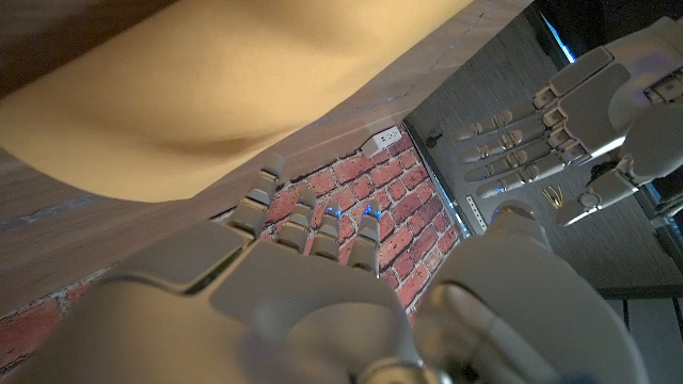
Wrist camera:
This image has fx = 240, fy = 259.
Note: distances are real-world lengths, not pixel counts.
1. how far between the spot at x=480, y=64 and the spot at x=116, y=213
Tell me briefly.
Just about 196.7 cm.
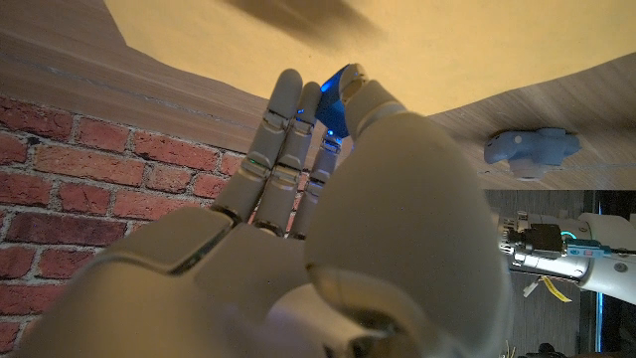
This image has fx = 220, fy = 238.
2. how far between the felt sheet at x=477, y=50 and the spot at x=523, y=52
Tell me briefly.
Just about 2.9 cm.
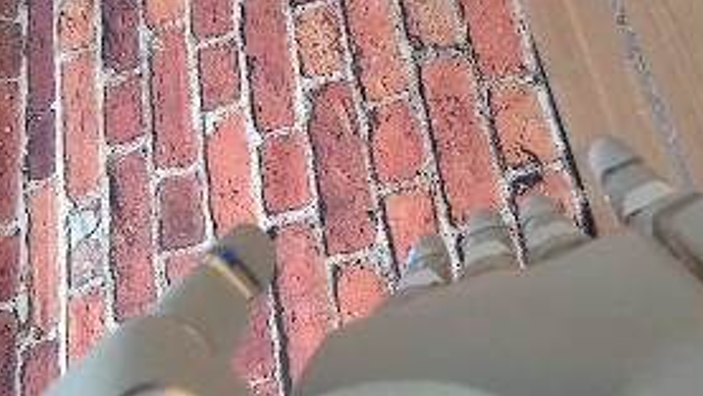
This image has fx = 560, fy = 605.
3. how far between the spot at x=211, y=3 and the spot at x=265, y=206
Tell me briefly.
Just about 27.8 cm.
